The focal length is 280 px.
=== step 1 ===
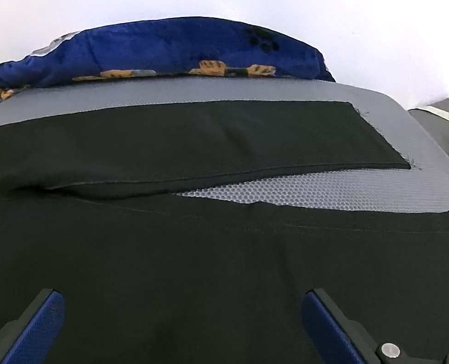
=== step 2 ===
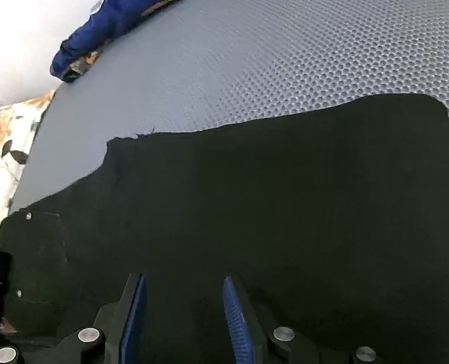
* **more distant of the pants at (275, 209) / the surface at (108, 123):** The surface at (108, 123).
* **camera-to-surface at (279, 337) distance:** 3 inches.
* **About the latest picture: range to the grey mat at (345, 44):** 7 inches.
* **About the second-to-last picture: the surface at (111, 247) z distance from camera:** 9 inches.
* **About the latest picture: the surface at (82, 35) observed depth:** 19 inches.
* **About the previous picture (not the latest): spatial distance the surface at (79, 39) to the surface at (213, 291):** 21 inches.
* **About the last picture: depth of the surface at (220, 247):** 7 inches.
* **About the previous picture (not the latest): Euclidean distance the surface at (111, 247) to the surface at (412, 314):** 11 inches.
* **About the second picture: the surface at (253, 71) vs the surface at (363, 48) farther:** The surface at (253, 71).
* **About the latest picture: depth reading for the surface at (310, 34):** 8 inches.
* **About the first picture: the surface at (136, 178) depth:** 12 inches.
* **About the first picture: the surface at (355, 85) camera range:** 26 inches.
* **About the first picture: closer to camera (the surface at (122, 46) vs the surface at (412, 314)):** The surface at (412, 314).
